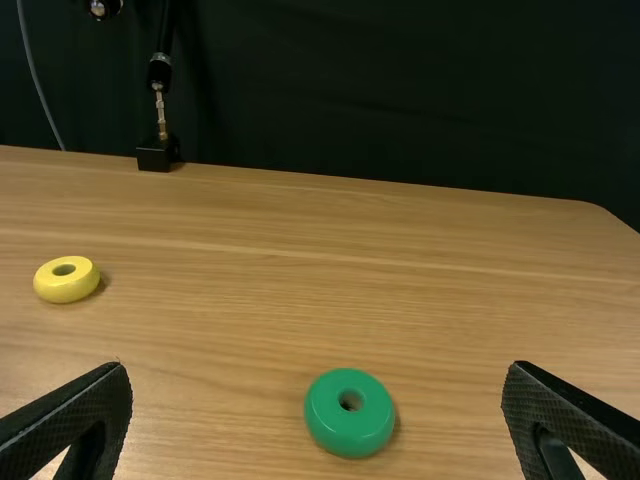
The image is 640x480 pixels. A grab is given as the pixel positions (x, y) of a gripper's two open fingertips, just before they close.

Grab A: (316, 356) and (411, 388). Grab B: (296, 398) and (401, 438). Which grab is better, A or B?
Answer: B

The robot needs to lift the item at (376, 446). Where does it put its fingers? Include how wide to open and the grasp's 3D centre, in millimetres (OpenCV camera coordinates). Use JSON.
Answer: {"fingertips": [[289, 401], [408, 436]], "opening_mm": 79, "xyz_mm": [22, 115, 251]}

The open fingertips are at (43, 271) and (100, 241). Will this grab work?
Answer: No

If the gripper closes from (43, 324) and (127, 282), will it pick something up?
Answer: No

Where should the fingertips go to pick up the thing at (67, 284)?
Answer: [[21, 298], [113, 274]]

